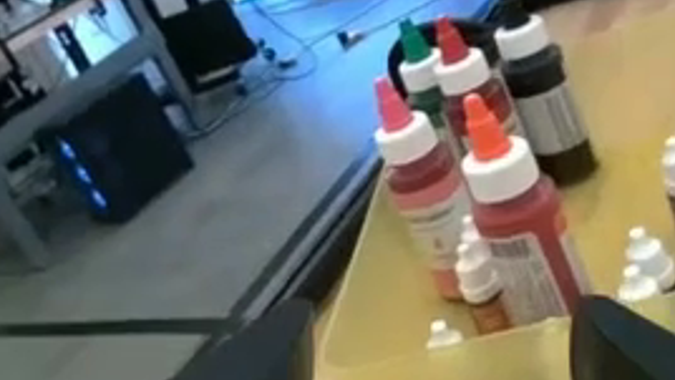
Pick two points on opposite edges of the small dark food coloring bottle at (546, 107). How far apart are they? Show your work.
Real size ≈ 10.0 cm
Opposite edges: (516, 18), (571, 182)
Size in the image = √((571 - 516)² + (182 - 18)²) = 173 px
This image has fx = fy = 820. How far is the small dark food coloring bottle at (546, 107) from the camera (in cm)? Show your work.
Depth = focal length · real size / size in the image = 820 · 10.0 / 173 = 47.4 cm
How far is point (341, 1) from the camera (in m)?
5.14
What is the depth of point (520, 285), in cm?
33.4
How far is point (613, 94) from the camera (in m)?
0.48
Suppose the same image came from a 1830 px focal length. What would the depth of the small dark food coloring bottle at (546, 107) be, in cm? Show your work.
Depth = focal length · real size / size in the image = 1830 · 10.0 / 173 = 105.8 cm
